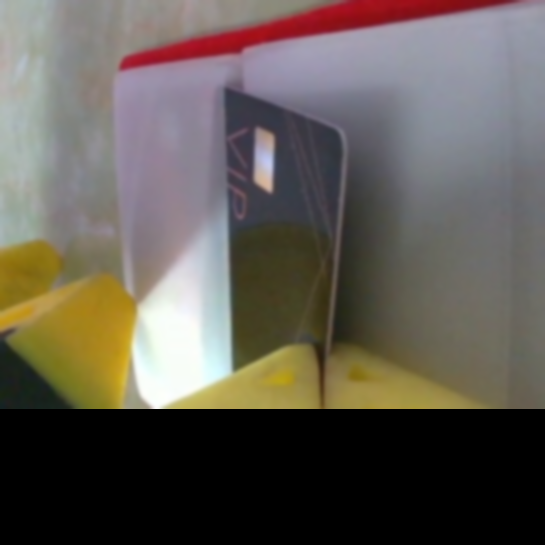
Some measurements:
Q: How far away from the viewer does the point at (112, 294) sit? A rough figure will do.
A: Along the camera's viewing axis, the point at (112, 294) is 16 centimeters out.
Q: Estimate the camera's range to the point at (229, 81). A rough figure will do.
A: The z-distance from the camera to the point at (229, 81) is 12 centimeters.
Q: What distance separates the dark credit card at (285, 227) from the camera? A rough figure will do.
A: The dark credit card at (285, 227) sits 10 centimeters from the camera.
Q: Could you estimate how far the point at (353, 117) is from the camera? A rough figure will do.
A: The distance from the camera to the point at (353, 117) is 9 centimeters.
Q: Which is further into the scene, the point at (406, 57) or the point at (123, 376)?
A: Of the point at (406, 57) and the point at (123, 376), the more distant from the viewpoint is the point at (123, 376).
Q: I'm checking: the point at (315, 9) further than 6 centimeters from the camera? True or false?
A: True
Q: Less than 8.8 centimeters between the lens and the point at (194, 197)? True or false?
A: False
